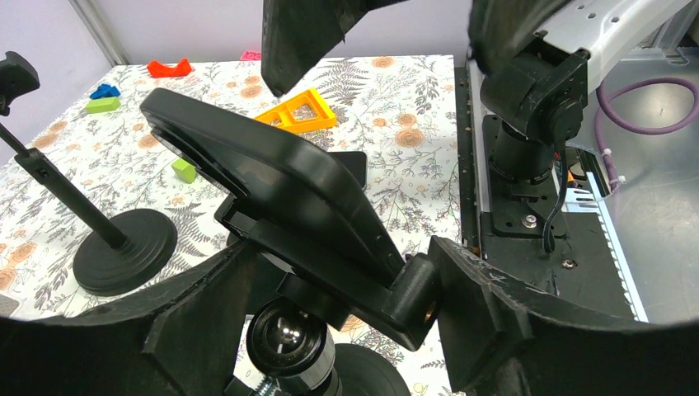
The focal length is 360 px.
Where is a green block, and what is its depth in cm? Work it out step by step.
Location: (103, 105)
Edges: (86, 107), (120, 102)
Size in the image = √((120 − 86)² + (107 − 102)²) = 34 px
Real size ≈ 5.8 cm
Distance from the camera = focal length × real size ÷ size in the image = 360 × 5.8 ÷ 34 = 61.4 cm
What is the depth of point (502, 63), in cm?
9.0
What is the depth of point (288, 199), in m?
0.080
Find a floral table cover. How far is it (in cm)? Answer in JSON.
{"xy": [387, 94], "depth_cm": 56.7}
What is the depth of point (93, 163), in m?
0.538
